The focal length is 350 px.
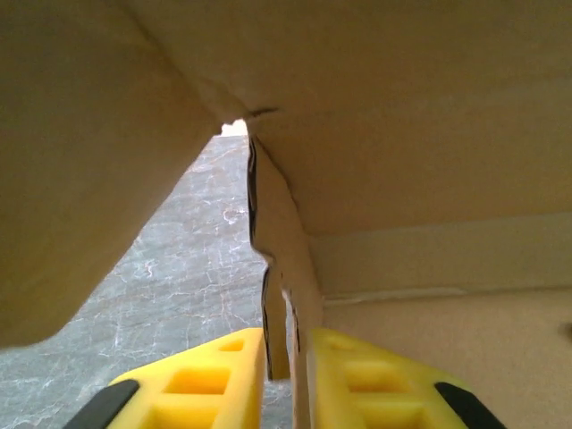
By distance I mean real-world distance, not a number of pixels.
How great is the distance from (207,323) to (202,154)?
315 mm

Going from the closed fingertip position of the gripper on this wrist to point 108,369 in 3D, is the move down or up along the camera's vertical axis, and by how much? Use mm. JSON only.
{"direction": "down", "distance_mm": 61}

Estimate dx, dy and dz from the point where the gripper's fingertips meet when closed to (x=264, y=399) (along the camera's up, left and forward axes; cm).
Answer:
(-6.3, 1.1, 9.2)

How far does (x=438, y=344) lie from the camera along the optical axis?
0.177 meters

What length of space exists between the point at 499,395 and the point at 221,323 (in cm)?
15.8

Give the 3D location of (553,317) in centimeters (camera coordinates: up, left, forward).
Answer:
(-5.2, -13.9, 17.8)

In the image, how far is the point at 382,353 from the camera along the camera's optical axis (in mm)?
76

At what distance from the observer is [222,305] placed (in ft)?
0.815

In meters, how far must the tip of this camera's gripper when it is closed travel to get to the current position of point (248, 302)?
0.156

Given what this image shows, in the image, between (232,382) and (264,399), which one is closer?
(232,382)

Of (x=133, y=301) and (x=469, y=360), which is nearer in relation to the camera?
(x=469, y=360)

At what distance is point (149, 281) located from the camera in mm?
282

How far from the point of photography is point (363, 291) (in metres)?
0.197

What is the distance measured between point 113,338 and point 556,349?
25.7 centimetres

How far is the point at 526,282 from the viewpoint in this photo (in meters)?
0.187

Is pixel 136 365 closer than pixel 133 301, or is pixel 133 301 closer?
pixel 136 365

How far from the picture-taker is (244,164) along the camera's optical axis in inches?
17.50

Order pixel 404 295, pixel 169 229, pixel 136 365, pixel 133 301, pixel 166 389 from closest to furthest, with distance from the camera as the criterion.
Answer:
pixel 166 389 < pixel 404 295 < pixel 136 365 < pixel 133 301 < pixel 169 229

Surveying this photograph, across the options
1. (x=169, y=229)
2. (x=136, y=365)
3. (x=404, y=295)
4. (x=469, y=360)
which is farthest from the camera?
(x=169, y=229)

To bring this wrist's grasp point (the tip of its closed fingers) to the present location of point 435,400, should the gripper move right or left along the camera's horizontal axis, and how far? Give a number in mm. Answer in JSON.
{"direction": "right", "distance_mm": 24}

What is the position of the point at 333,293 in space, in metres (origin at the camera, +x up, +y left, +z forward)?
(-0.044, -0.029, 0.198)

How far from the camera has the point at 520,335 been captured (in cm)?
17.4

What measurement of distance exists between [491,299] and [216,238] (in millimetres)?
217

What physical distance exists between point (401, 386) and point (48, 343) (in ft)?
0.865

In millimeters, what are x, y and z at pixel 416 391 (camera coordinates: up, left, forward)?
(-31, -23, 61)

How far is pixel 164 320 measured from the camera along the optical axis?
24.5cm
